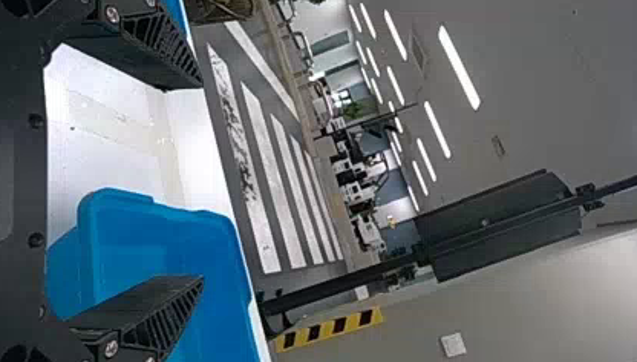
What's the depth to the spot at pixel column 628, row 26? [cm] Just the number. 193.9
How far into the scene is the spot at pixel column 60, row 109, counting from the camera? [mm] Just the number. 357
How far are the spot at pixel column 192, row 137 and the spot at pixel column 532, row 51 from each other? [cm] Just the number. 331.3
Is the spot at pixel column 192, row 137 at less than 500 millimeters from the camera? No.
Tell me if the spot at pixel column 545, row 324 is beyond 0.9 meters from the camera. Yes.
